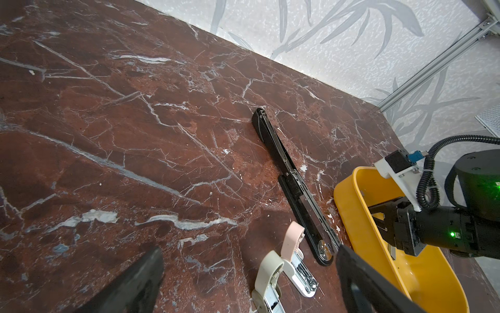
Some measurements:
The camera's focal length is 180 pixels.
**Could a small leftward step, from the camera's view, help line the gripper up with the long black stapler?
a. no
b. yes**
a. no

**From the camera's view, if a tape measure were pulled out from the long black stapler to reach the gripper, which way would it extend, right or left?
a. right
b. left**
b. left

